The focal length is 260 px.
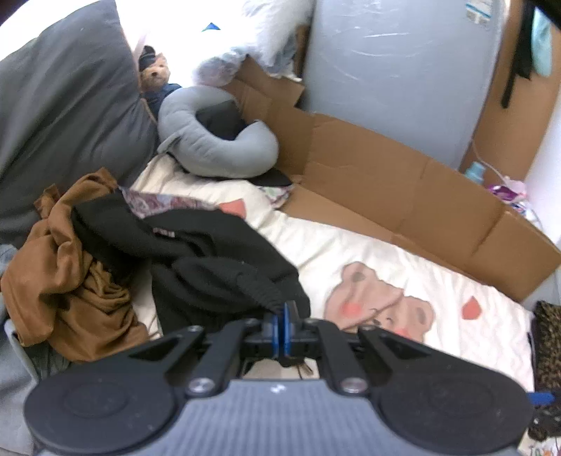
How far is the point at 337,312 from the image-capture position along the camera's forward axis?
418 mm

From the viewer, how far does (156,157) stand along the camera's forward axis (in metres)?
0.50

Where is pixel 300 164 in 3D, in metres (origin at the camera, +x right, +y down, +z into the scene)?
(0.066, -0.233, 0.692)

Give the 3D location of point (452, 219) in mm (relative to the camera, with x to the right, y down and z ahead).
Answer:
(422, -70, 514)

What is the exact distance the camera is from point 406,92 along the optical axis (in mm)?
453

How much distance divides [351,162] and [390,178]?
0.346ft

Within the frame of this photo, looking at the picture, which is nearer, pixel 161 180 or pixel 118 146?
pixel 118 146

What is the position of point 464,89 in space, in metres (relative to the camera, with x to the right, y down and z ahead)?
(0.420, -0.354, 0.377)

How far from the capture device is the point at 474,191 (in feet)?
1.47

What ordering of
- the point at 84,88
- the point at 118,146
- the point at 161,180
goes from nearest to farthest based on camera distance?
1. the point at 84,88
2. the point at 118,146
3. the point at 161,180

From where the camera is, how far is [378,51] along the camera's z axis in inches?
16.70

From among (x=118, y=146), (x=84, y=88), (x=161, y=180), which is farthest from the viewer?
(x=161, y=180)

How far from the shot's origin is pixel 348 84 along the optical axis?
512 mm

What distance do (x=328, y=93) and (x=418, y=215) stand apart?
380 mm

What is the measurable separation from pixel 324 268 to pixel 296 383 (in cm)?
42.3

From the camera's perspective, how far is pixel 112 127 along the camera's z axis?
0.39 meters

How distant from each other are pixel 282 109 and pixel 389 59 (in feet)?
0.99

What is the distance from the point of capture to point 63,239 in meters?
0.26

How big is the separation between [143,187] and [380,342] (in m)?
0.54

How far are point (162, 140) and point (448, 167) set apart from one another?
629mm

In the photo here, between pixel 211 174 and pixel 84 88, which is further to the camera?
pixel 211 174

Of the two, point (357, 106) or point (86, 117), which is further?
point (357, 106)

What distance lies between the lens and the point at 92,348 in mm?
251
